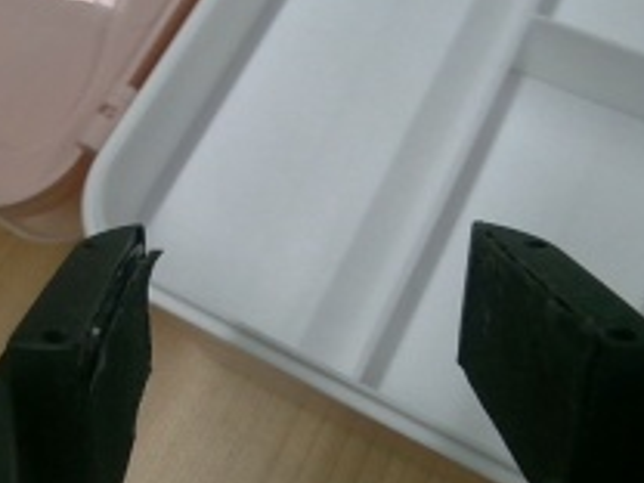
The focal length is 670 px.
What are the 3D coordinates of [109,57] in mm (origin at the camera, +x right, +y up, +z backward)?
(-71, 61, -215)

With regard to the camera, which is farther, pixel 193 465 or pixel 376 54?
pixel 193 465

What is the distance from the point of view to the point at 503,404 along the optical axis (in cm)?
9.5

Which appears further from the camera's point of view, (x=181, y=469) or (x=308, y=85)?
(x=181, y=469)

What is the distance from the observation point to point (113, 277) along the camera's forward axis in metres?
0.084

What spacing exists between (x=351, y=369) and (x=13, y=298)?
0.179m

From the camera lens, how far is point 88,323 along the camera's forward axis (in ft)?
0.236

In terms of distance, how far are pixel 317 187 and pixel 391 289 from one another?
34 millimetres

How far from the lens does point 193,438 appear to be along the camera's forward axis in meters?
0.263

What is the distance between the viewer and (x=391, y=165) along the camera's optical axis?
0.612 ft

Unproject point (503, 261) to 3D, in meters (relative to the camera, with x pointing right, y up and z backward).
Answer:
(0.024, -0.003, -0.094)

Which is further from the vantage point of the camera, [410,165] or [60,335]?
[410,165]

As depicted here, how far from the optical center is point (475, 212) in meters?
0.186

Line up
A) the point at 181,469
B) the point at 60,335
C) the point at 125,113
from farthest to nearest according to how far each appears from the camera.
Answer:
1. the point at 181,469
2. the point at 125,113
3. the point at 60,335

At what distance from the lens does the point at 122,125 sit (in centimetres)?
16.0

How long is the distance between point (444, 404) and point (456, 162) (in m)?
0.063

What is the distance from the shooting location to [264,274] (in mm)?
175

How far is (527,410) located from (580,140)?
0.416ft

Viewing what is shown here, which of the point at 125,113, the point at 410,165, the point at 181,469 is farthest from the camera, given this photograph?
the point at 181,469

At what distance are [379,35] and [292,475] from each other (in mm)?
165

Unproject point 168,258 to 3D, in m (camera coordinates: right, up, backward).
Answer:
(-0.041, -0.005, -0.175)

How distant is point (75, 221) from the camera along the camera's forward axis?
19.7 centimetres

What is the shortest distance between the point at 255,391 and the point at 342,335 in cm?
11.0
